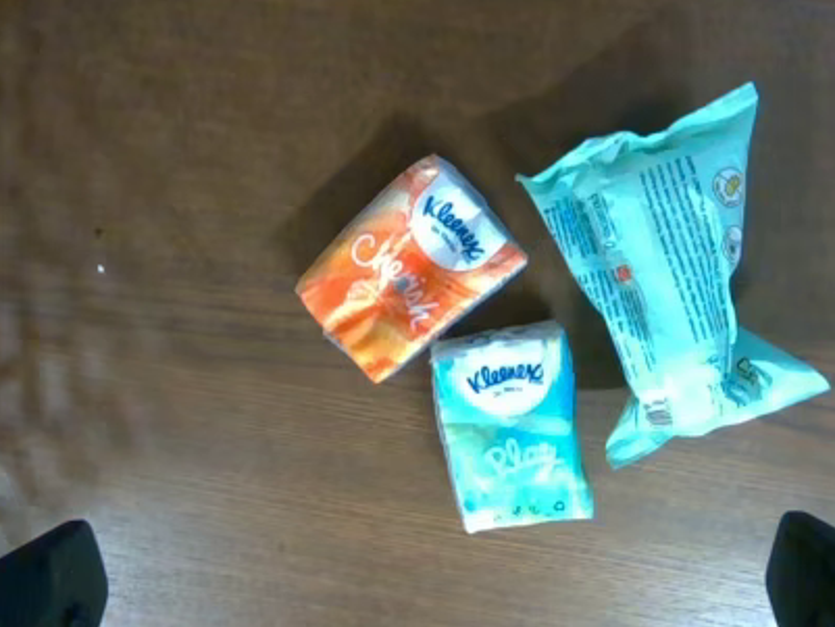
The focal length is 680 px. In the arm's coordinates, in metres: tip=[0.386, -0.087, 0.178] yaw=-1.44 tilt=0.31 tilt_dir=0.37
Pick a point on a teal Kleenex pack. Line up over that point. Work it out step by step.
Teal Kleenex pack: at (502, 369)
Going straight down, the gripper lands at: (472, 338)
Offset right in the picture ≈ 0.012 m
Offset up in the picture ≈ -0.011 m
Picture right, in the arm's axes = (cos(yaw), sin(yaw)) = (cos(-1.44), sin(-1.44)) = (0.130, -0.991)
Picture up, in the arm's axes = (-sin(yaw), cos(yaw)) = (0.991, 0.130)
Move = offset right × picture right + offset up × picture up = 0.012 × (0.130, -0.991) + (-0.011) × (0.991, 0.130) = (-0.009, -0.013) m
Target = tip + move = (0.386, -0.087) + (-0.009, -0.013) = (0.377, -0.100) m
Length of the move = √((-0.009)² + (-0.013)²) = 0.016 m
Lined up already (within 0.02 m)? 0.016 < 0.02, so yes
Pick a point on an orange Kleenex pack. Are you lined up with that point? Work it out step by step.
Orange Kleenex pack: at (423, 255)
Going straight down, the gripper lands at: (472, 338)
Offset right in the picture ≈ -0.018 m
Offset up in the picture ≈ 0.031 m
Picture right, in the arm's axes = (cos(yaw), sin(yaw)) = (cos(-1.44), sin(-1.44)) = (0.130, -0.991)
Picture up, in the arm's axes = (-sin(yaw), cos(yaw)) = (0.991, 0.130)
Move = offset right × picture right + offset up × picture up = -0.018 × (0.130, -0.991) + 0.031 × (0.991, 0.130) = (0.028, 0.022) m
Target = tip + move = (0.386, -0.087) + (0.028, 0.022) = (0.414, -0.065) m
Length of the move = √(0.028² + 0.022²) = 0.036 m
Lined up (within 0.02 m)? 0.036 ≥ 0.02, so no
